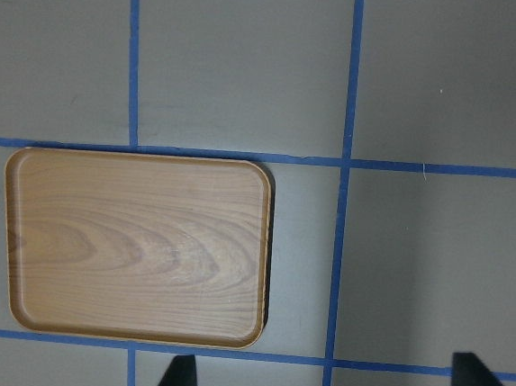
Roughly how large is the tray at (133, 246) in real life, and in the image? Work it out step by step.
Real size ≈ 31.3 cm
Edge pixels: (8, 239), (267, 256)
Size in the image = √((267 - 8)² + (256 - 239)²) = 260 px
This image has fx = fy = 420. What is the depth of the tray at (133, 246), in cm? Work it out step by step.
Distance from the camera = focal length · real size / size in the image = 420 · 31.3 / 260 = 50.6 cm
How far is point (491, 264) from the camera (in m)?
0.478
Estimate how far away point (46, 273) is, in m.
0.505
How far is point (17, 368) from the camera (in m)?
0.528
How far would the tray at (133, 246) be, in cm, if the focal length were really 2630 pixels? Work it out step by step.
Distance from the camera = focal length · real size / size in the image = 2630 · 31.3 / 260 = 316.6 cm
